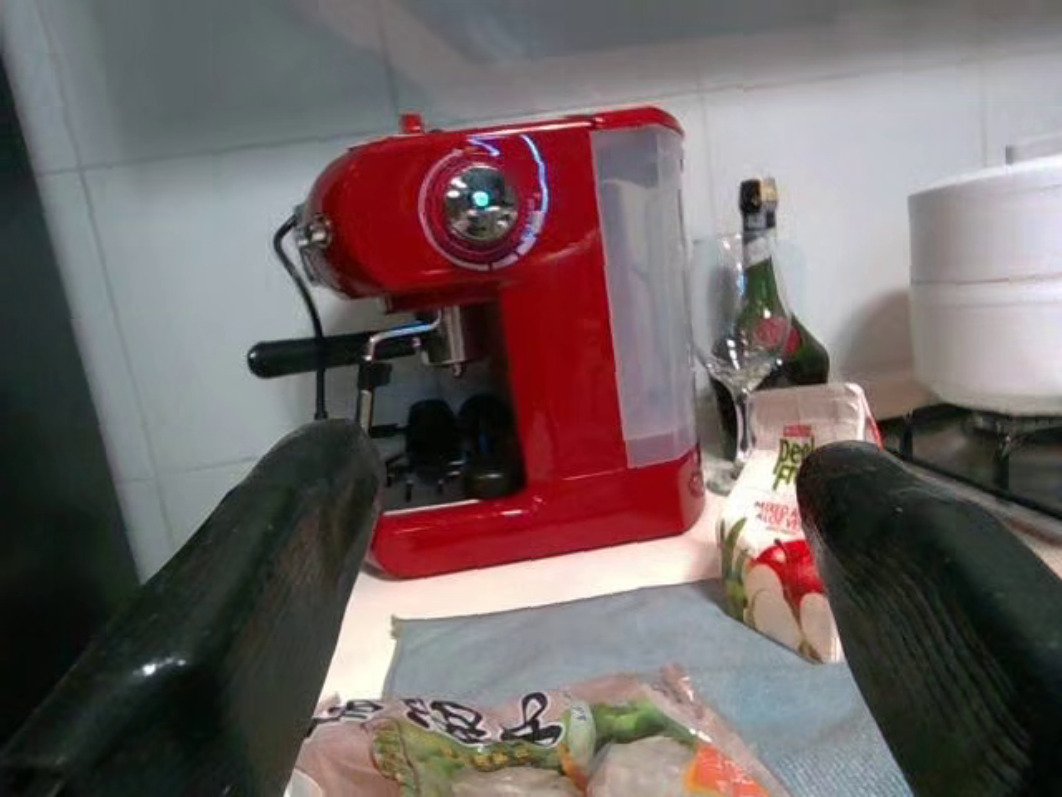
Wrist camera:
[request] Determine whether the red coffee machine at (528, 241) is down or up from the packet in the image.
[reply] Up.
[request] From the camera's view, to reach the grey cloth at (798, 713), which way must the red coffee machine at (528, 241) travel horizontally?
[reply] Right.
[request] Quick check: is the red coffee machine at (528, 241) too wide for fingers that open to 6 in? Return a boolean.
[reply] True
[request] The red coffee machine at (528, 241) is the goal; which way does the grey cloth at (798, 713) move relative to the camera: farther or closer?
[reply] Farther.
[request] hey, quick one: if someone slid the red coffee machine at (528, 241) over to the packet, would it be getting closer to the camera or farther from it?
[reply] Closer.
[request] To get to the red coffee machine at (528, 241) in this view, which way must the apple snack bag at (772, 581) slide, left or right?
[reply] Left.
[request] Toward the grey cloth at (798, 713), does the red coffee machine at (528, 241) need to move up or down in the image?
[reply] Down.
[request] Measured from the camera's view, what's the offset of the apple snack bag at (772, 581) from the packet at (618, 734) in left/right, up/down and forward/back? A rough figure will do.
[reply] Right 3 in, then up 1 in, then forward 4 in.
